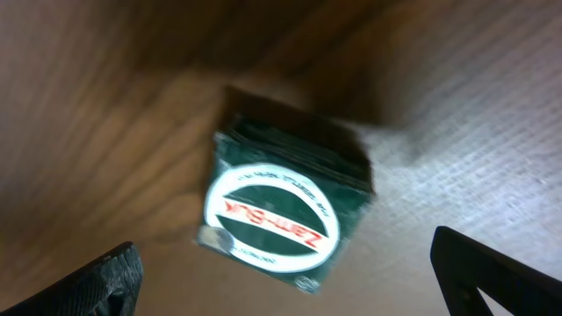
Could you work out how far sideways the hand must move to line up with the teal packet? Use m. Count right as positive.
Answer:
+0.005
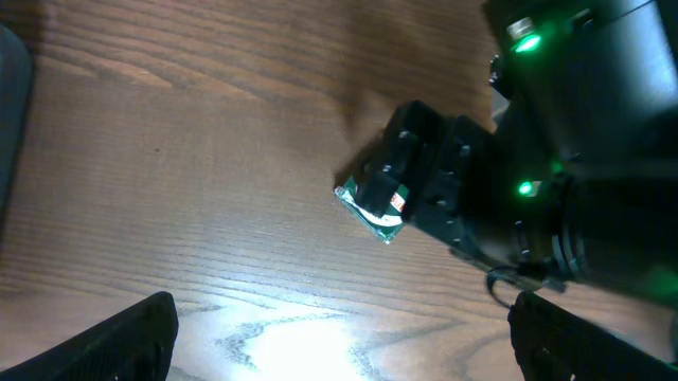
Could you work out how far sideways the hand must move to line up with the teal packet? Use m. Positive means right.
Answer:
+0.036
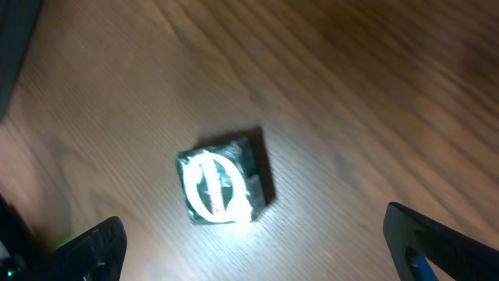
Could you work out how far sideways the hand must move to line up with the teal packet? Use m. Use signs: + is right.
Answer:
-0.021
